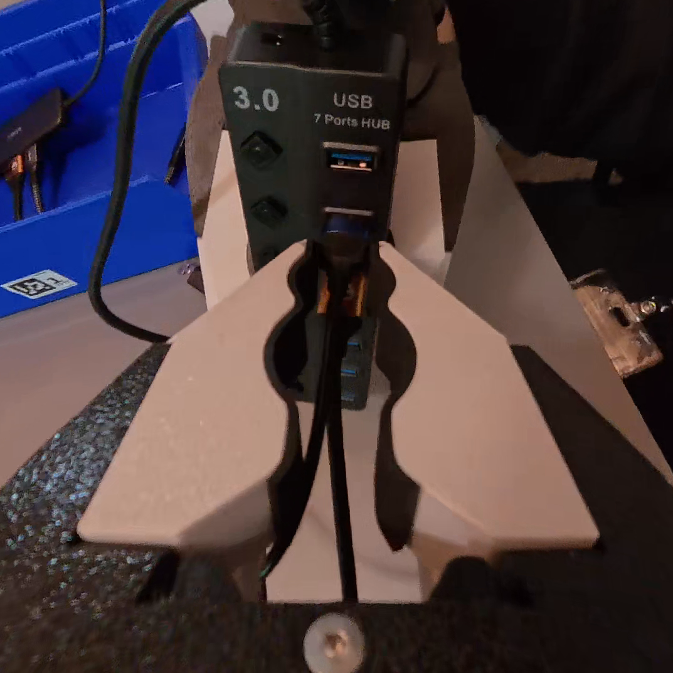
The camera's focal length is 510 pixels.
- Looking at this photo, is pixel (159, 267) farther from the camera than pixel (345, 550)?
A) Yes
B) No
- A
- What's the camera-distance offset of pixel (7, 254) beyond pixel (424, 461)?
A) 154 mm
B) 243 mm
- B
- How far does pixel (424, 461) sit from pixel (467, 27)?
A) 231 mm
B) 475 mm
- A
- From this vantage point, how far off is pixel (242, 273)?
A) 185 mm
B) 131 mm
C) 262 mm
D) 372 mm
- A
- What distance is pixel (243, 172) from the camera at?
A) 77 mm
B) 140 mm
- B
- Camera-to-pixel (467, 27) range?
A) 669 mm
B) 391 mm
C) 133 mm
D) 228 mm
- D
